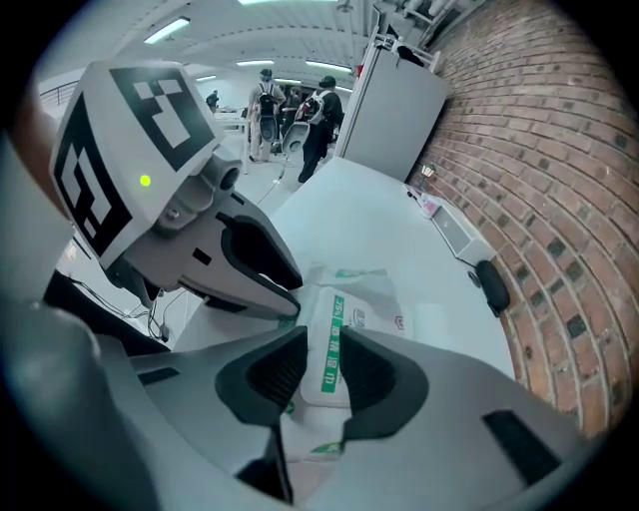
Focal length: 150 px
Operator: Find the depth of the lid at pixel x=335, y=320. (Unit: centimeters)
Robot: 12.1
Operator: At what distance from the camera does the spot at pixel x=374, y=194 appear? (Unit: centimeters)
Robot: 49.4
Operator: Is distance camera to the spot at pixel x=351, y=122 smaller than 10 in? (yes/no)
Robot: No
